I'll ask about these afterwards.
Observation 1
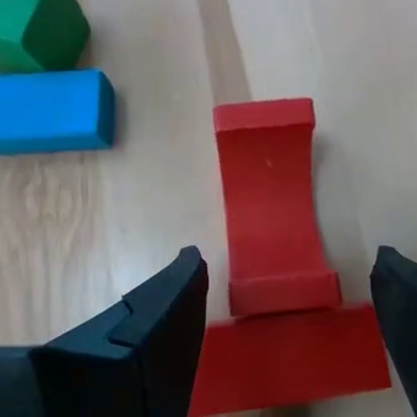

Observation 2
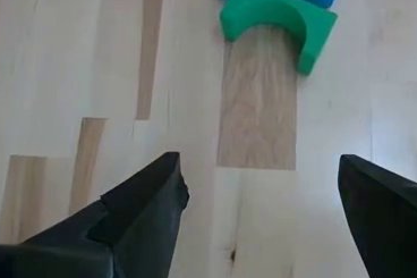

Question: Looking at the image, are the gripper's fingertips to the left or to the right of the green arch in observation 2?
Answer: left

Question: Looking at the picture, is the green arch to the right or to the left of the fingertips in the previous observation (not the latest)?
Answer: left

